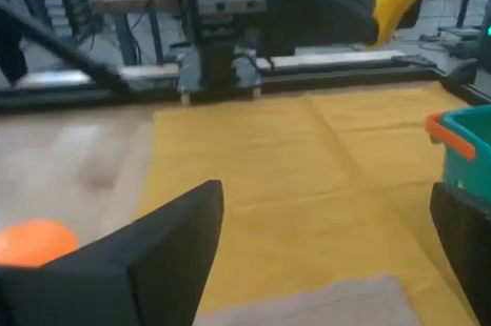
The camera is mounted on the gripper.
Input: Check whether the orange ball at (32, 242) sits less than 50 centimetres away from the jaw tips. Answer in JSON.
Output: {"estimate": true}
